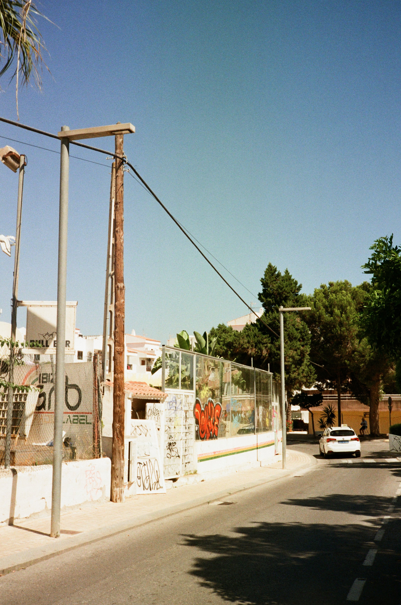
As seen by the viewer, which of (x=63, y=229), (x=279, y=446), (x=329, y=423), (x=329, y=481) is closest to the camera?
(x=63, y=229)

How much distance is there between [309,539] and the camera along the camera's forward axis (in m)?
9.19

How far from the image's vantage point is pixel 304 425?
223 feet

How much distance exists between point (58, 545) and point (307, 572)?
3.84 meters

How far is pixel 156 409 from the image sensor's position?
52.5 ft

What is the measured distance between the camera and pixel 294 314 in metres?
42.4

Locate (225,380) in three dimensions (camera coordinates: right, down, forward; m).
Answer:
(1.03, 3.20, 23.09)

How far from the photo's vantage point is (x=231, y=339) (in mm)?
41471

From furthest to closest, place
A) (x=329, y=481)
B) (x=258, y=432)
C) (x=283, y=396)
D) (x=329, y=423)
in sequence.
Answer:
1. (x=329, y=423)
2. (x=258, y=432)
3. (x=283, y=396)
4. (x=329, y=481)

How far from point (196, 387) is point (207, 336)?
54.1 ft

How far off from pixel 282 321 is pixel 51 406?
14.9 m

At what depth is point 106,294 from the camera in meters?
15.8

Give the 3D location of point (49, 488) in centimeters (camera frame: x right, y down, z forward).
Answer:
(-289, 356, 1077)

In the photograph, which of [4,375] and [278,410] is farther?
[278,410]

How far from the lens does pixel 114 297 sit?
44.5ft

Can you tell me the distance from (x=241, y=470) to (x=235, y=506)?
404 inches

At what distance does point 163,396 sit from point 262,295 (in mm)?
28262

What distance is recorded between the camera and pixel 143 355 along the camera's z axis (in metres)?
75.2

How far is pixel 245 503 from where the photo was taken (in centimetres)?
1385

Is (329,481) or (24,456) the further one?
(329,481)

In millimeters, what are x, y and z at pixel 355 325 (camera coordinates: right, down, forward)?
(12412, 1871, 44944)

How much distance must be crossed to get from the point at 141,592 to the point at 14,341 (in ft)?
18.8

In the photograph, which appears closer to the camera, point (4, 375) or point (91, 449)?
point (4, 375)
